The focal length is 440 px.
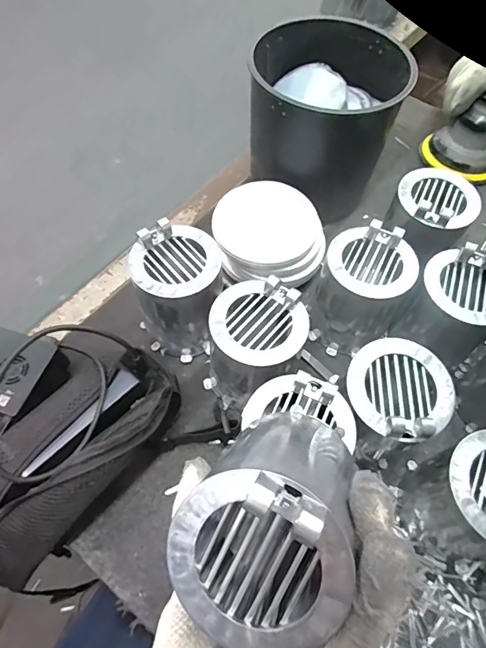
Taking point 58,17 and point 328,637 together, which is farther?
point 58,17

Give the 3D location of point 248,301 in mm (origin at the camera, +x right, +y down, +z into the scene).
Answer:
(5, -20, 399)

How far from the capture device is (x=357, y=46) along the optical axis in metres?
0.54

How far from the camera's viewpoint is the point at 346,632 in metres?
0.19

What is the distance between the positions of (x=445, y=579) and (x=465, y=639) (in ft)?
0.14

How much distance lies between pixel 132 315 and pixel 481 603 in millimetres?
435

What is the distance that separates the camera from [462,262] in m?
0.43

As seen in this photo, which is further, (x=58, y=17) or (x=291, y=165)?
(x=58, y=17)

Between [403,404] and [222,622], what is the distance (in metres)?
0.22

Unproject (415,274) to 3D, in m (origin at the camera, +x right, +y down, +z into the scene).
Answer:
(0.165, -0.047, 0.417)

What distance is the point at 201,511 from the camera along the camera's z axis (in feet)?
0.67

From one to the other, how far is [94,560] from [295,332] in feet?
0.88

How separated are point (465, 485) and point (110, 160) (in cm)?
64.8

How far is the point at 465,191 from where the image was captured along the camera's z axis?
1.583 feet

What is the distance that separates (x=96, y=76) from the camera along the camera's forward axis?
2.494 feet

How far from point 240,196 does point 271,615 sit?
1.399 ft

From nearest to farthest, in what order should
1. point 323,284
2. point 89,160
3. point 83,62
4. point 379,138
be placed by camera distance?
point 323,284
point 379,138
point 89,160
point 83,62

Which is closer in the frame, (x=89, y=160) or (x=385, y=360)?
(x=385, y=360)

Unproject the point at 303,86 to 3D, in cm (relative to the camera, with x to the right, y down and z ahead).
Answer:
(7.4, -28.9, 52.9)

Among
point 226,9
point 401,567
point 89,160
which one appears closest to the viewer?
point 401,567

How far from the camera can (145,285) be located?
0.40 m

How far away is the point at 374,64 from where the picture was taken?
0.53 m

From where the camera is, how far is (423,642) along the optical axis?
1.193 feet
